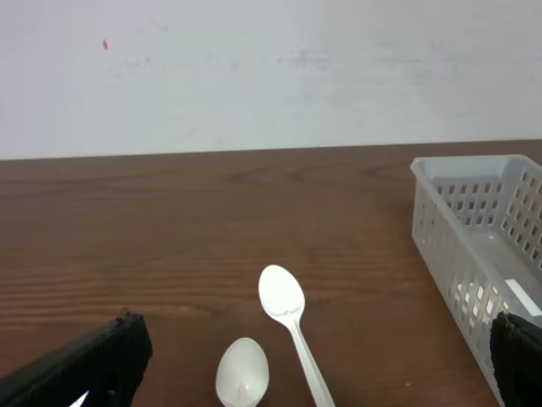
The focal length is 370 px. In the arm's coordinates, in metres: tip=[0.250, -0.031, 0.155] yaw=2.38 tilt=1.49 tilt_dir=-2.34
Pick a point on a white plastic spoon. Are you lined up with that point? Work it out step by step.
White plastic spoon: at (243, 373)
Spot straight below the gripper: below the picture
Gap right in the picture ≈ -0.046 m
Gap up in the picture ≈ 0.098 m
Picture right, in the arm's axes = (cos(yaw), sin(yaw)) = (cos(2.38), sin(2.38)) = (-0.724, 0.690)
Picture up, in the arm's axes = (-sin(yaw), cos(yaw)) = (-0.690, -0.724)
Move = gap right * picture right + gap up * picture up = -0.046 * (-0.724, 0.690) + 0.098 * (-0.690, -0.724) = (-0.034, -0.103) m
Target = tip + move = (0.250, -0.031) + (-0.034, -0.103) = (0.216, -0.134) m
Length of the move = sqrt((-0.034)^2 + (-0.103)^2) = 0.108 m
Lined up (within 0.02 m)? 0.108 >= 0.02, so no
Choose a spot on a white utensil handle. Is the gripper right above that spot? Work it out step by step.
White utensil handle: at (316, 383)
Spot straight below the gripper: below the picture
Gap right in the picture ≈ 0.006 m
Gap up in the picture ≈ 0.094 m
Picture right, in the arm's axes = (cos(yaw), sin(yaw)) = (cos(2.38), sin(2.38)) = (-0.724, 0.690)
Picture up, in the arm's axes = (-sin(yaw), cos(yaw)) = (-0.690, -0.724)
Move = gap right * picture right + gap up * picture up = 0.006 * (-0.724, 0.690) + 0.094 * (-0.690, -0.724) = (-0.069, -0.064) m
Target = tip + move = (0.250, -0.031) + (-0.069, -0.064) = (0.181, -0.095) m
Length of the move = sqrt((-0.069)^2 + (-0.064)^2) = 0.094 m
Lined up (within 0.02 m)? 0.094 >= 0.02, so no
